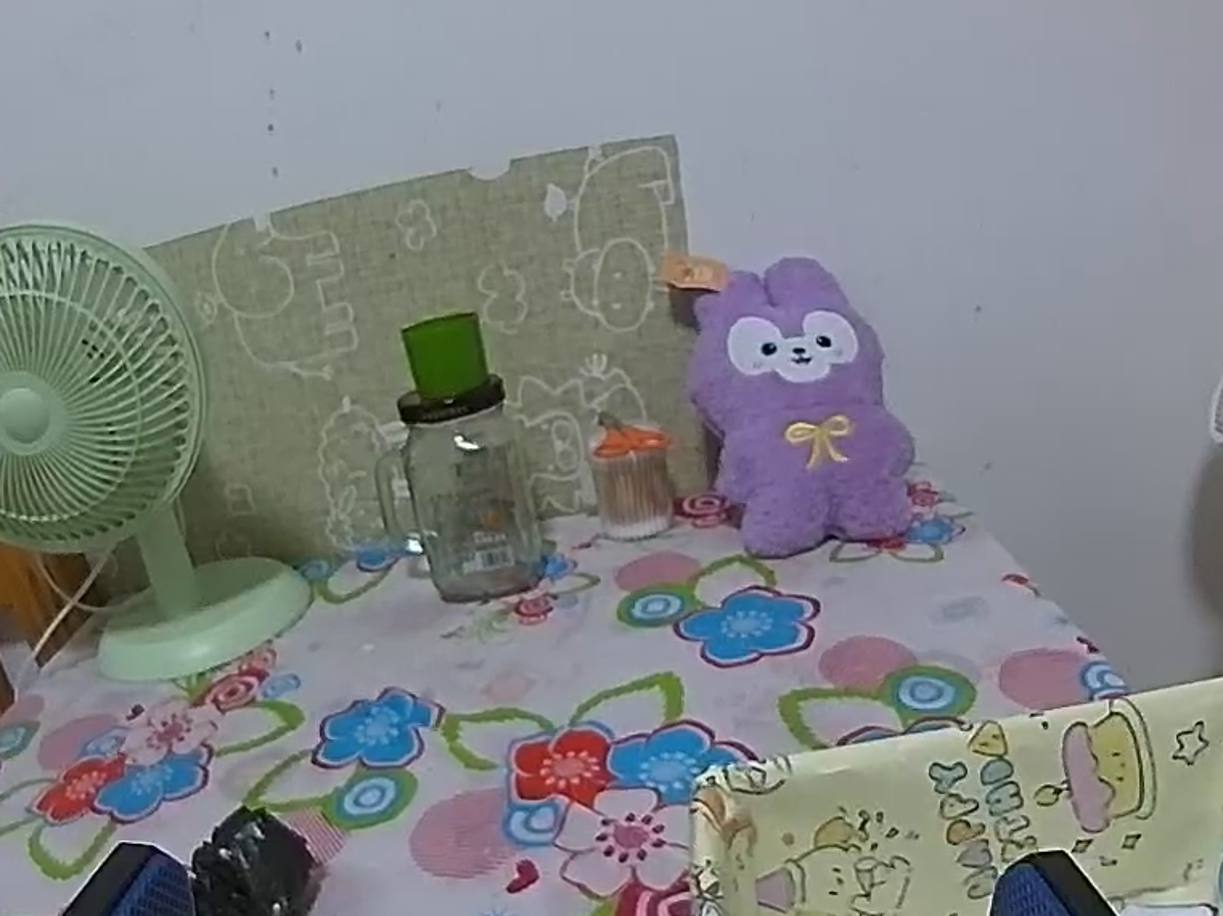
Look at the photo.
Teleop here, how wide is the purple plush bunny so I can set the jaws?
Approximately 11.9 centimeters
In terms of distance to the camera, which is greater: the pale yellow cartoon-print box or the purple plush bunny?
The purple plush bunny
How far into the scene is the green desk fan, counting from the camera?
Approximately 51.1 centimeters
